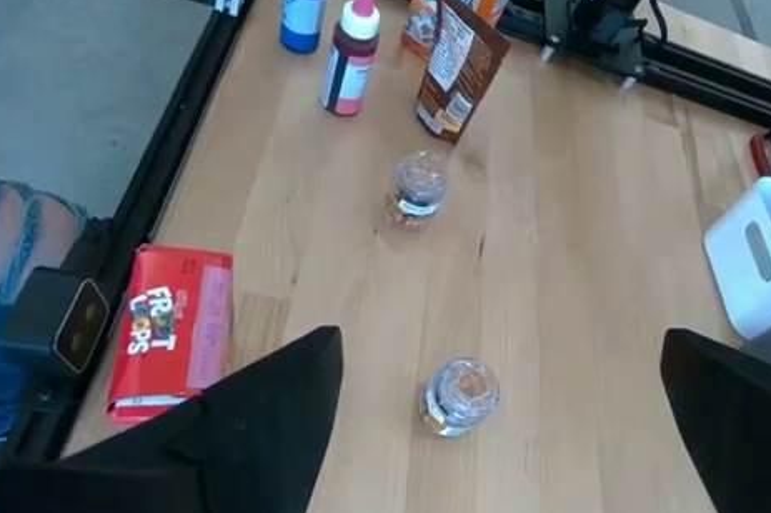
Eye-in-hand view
the brown packet vert. offset from the gripper axis, wrist cam ... 0.063 meters up
lateral correction for the red cereal box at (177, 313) ... 0.126 meters to the left
fingers to the red cereal box forward along the approach axis ... 0.104 meters
the brown packet depth along approach from the jaw tips ... 0.356 meters
